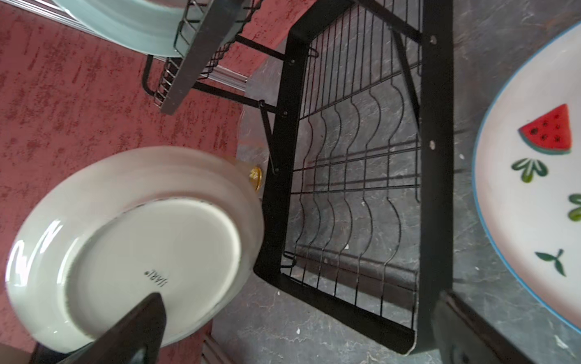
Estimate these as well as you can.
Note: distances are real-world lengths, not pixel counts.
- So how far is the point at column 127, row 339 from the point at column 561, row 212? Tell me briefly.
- Approximately 25.5 centimeters.
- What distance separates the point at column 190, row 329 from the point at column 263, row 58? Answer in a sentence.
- That's roughly 73.3 centimeters.
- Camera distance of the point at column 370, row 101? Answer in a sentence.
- It's roughly 35.1 centimeters from the lens.
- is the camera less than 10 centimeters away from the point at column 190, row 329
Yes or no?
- No.
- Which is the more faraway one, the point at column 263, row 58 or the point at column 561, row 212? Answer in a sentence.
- I'd go with the point at column 263, row 58.
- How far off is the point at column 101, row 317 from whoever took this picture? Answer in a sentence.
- The depth is 22.5 centimeters.
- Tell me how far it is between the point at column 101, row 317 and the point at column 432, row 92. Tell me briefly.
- About 31.7 centimeters.
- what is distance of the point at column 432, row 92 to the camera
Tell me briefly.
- 23.4 centimeters, roughly.
